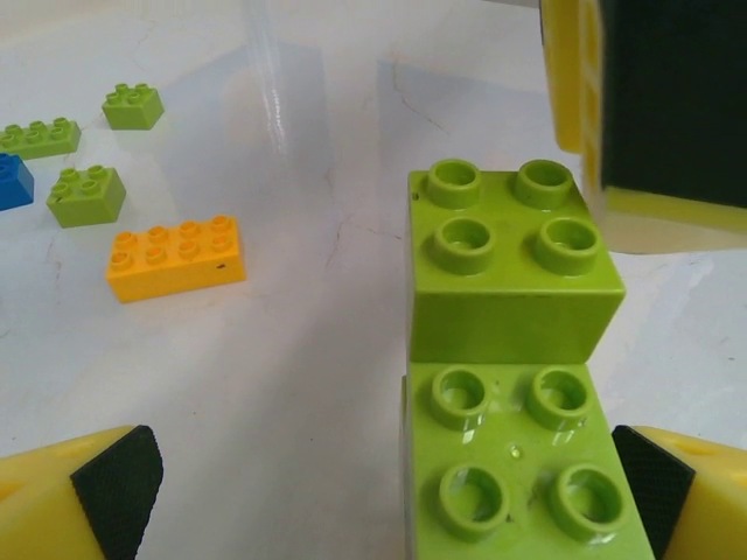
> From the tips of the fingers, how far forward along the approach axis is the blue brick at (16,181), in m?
~0.208 meters
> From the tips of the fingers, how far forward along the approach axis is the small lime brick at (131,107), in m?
~0.293 meters
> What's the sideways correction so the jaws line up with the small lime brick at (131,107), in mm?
186 millimeters left
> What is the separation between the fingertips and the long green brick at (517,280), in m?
~0.047 meters
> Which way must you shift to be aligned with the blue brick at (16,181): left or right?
Left
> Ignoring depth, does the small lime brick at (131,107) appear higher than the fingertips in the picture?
Yes
